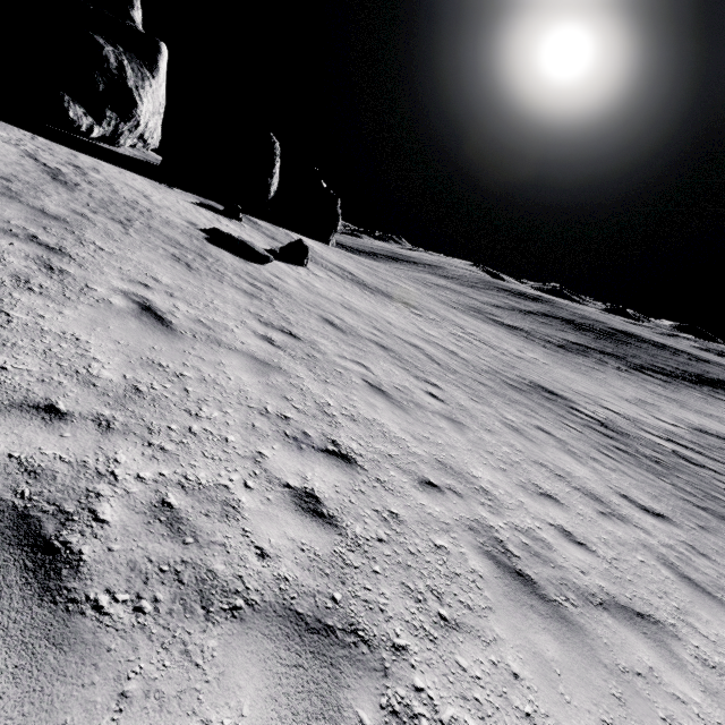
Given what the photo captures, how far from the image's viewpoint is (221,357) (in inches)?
209

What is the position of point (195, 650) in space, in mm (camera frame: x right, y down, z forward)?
(-909, 1569, 1973)

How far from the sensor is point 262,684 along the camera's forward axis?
1.98m

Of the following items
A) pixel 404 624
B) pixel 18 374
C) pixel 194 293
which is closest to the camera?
pixel 404 624

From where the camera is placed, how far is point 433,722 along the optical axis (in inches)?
87.0

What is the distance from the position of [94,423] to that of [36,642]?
5.76 feet

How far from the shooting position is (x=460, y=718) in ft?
7.55

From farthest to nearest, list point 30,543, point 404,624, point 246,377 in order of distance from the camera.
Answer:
point 246,377
point 404,624
point 30,543

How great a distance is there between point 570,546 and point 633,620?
39.5 inches

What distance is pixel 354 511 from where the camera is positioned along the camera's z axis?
3.63 m

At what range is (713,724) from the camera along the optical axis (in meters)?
3.26

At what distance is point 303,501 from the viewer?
3.42m

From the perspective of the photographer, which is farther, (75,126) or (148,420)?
(148,420)

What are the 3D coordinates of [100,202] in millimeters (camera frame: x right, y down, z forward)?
(-7607, -4650, 10516)

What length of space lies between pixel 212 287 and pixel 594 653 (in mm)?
8696

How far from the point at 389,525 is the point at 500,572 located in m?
1.33

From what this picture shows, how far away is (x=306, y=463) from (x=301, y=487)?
41 cm

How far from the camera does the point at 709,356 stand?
62.2 m

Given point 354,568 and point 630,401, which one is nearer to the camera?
point 354,568

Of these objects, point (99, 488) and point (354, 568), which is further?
point (354, 568)

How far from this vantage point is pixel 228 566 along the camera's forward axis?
2488 mm

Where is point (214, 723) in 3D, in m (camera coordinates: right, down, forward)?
(-0.71, 1.74, 1.75)

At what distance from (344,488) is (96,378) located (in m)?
2.74
